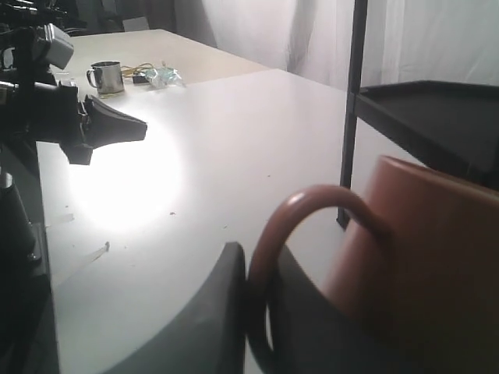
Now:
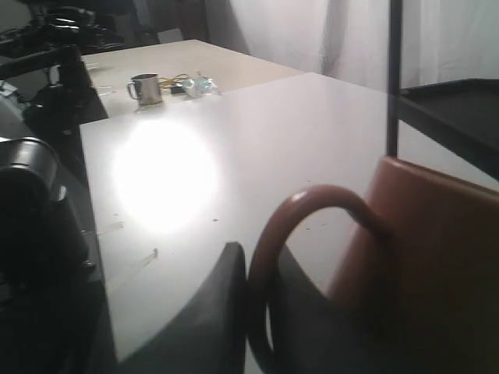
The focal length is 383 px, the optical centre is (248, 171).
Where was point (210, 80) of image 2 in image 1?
[174, 71]
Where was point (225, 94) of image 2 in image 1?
[190, 86]
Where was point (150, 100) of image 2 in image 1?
[111, 88]
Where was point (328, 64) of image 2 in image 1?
[294, 61]
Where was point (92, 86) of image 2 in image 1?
[49, 71]
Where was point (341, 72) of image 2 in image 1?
[306, 69]
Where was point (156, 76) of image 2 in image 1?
[118, 64]
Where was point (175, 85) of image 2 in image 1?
[138, 74]
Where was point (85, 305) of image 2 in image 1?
[28, 300]
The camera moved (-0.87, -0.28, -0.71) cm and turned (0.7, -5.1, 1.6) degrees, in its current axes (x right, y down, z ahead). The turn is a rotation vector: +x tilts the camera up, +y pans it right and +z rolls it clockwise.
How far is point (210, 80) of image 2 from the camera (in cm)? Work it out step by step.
Match in image 1: (174, 71)
Lens distortion: small
Corrected for the turn = (174, 71) rotated by (-0.7, 5.1, -1.6) degrees = (206, 79)
Parallax in x = 206 - 210 = -4 px, too small to triangulate
Depth by eye ≈ 132.4 cm
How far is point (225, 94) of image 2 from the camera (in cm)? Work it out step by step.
Match in image 1: (190, 86)
Lens distortion: small
Corrected for the turn = (190, 86) rotated by (-0.7, 5.1, -1.6) degrees = (222, 93)
Parallax in x = 222 - 225 = -3 px, too small to triangulate
Depth by eye ≈ 127.5 cm
